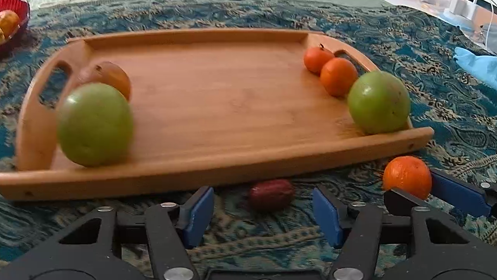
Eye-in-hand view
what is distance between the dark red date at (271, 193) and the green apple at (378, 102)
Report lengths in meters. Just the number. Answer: 0.123
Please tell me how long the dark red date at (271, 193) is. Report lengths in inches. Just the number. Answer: 1.2
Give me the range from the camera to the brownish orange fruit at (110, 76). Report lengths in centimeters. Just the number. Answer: 21.2
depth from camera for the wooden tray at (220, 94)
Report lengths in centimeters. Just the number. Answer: 28.7
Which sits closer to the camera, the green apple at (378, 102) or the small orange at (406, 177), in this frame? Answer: small orange
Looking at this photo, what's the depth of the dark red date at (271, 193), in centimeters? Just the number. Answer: 18.4
